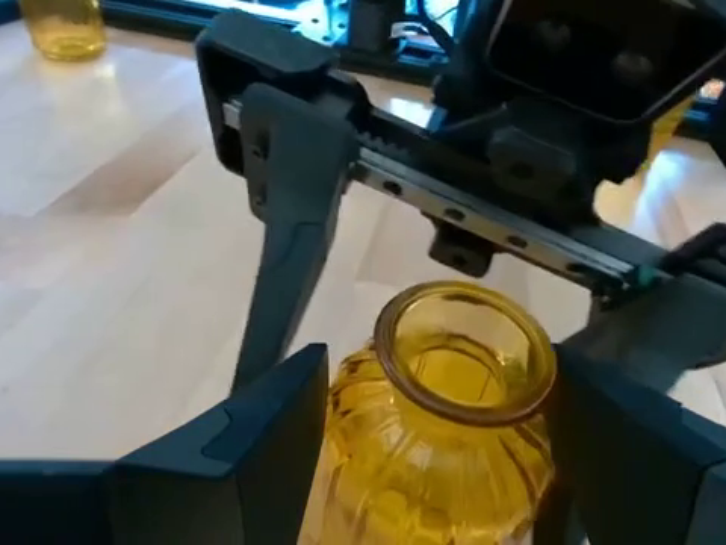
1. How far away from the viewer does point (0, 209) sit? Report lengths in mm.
~286 millimeters
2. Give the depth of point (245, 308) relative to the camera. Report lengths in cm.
~24.6 centimeters
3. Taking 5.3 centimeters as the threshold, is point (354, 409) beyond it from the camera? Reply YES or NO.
YES
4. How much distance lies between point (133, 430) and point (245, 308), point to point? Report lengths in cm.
~7.6 centimeters
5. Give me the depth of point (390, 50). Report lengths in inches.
~19.4 inches
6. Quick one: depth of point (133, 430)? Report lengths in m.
~0.193 meters
